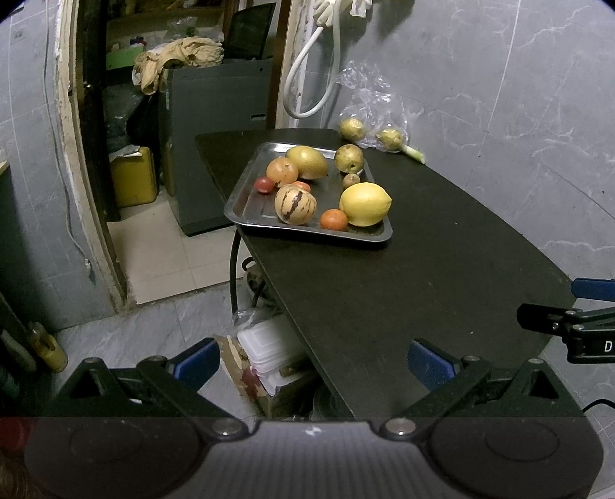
I want to know how far point (321,149) is from the camera. No need to be exact. Tell me briefly.
56 cm, roughly.
I want to know how far point (213,489) is from the camera. No need to be exact. Tell me briefly.
4 cm, roughly.
I want to know how far point (403,53) is from the camera. No need to be exact. Tell me briefly.
60 cm, roughly.
